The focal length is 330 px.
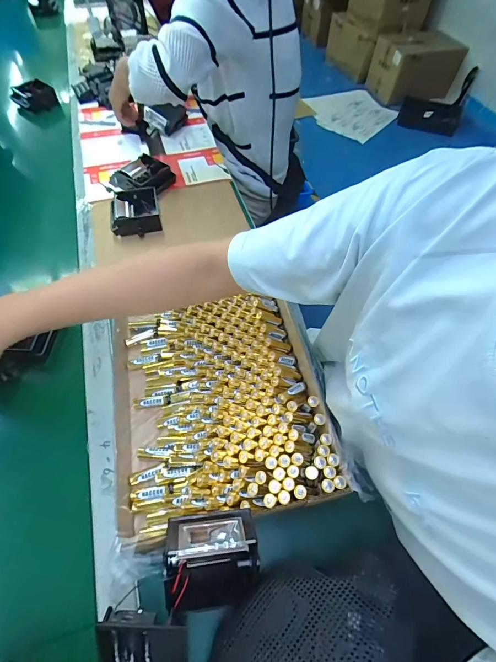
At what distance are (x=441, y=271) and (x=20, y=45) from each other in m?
2.500

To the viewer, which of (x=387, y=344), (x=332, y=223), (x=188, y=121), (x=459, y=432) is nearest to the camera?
(x=459, y=432)

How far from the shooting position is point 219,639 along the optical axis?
0.318 metres

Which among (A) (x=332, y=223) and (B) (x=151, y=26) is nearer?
(A) (x=332, y=223)

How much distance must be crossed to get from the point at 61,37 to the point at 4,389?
5.518 ft

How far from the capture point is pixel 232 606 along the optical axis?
330mm

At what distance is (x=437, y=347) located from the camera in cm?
23.9

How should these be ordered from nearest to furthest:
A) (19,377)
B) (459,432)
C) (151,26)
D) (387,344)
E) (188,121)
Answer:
(459,432) → (387,344) → (19,377) → (188,121) → (151,26)

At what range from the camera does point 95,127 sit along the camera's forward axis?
33.82 inches

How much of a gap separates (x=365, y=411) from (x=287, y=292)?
15.1cm

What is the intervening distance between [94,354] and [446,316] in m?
0.465

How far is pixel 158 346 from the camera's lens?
50.1 centimetres

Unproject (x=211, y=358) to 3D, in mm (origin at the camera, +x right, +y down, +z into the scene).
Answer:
(-51, 39, 469)

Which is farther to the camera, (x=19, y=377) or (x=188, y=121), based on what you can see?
(x=188, y=121)

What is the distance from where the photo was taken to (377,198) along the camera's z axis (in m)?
0.283

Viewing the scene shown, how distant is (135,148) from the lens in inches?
32.70

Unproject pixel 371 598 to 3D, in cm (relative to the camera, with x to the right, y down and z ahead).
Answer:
(11.1, 24.2, 30.0)

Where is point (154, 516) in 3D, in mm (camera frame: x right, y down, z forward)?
(-107, 213, 382)

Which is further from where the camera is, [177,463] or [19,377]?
[19,377]

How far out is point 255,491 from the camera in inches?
14.63

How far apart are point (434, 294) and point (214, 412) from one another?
0.949 ft

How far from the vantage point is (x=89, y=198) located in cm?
69.6

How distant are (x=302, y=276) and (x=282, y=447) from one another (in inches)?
8.12
